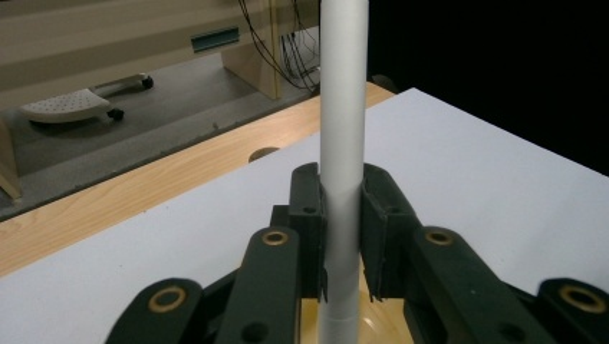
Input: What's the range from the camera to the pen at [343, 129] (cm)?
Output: 8.6 cm.
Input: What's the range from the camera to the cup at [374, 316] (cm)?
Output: 21.2 cm.
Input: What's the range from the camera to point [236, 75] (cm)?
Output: 195.6 cm.
